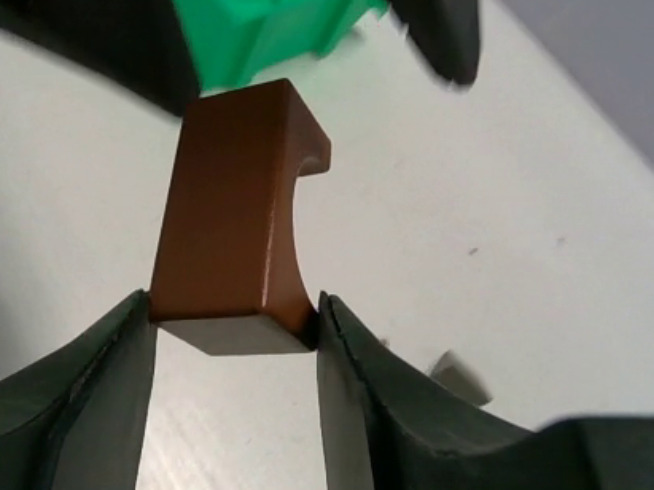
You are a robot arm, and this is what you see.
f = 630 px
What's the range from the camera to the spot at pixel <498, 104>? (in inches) 21.7 in.
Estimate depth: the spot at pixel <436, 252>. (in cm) 43.3 cm.
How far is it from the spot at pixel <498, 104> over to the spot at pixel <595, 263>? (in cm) 15.6 cm.
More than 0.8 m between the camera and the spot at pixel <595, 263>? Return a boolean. False
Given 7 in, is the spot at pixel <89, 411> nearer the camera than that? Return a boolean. True
